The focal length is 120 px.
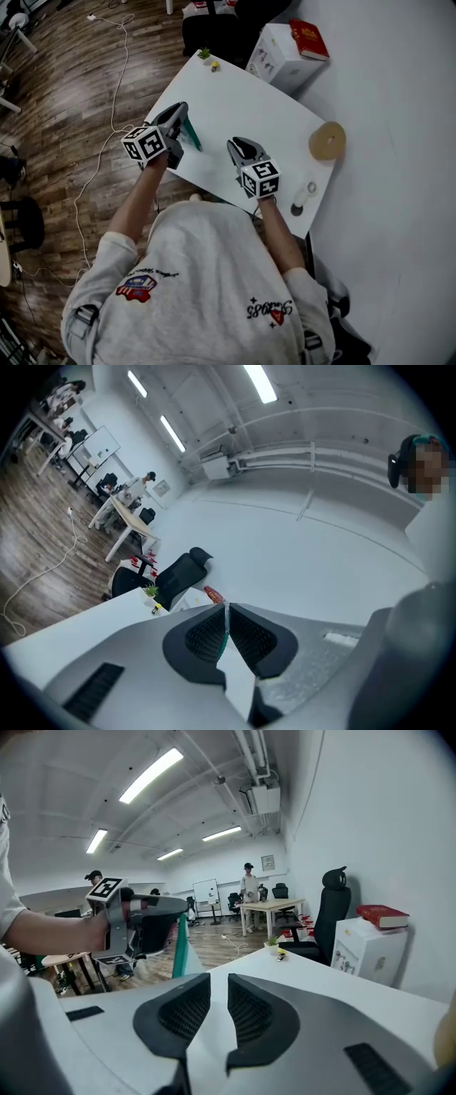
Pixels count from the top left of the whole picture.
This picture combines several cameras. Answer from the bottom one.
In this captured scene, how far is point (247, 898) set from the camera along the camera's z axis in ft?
10.330

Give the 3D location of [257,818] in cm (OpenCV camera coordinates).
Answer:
(93.1, -291.3, 329.2)

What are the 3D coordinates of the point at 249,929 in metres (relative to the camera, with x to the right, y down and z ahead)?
(0.564, 0.443, 3.229)

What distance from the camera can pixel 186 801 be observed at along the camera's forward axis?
7.801 ft

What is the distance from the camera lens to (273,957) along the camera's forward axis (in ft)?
1.783

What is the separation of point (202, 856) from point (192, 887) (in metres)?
1.540

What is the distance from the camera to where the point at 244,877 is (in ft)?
10.308

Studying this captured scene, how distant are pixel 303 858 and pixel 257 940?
1.934 metres

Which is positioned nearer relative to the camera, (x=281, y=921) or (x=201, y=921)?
(x=281, y=921)

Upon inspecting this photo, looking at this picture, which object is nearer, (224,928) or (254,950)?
(254,950)

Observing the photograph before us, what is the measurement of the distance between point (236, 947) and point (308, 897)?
5.703 feet

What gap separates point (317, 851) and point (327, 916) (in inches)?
42.46

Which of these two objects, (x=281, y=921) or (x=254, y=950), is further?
(x=281, y=921)

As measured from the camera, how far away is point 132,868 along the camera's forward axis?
4.334 metres

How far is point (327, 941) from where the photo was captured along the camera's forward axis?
0.837 metres

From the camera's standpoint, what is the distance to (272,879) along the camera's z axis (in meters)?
4.666

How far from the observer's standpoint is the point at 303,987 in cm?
32.9
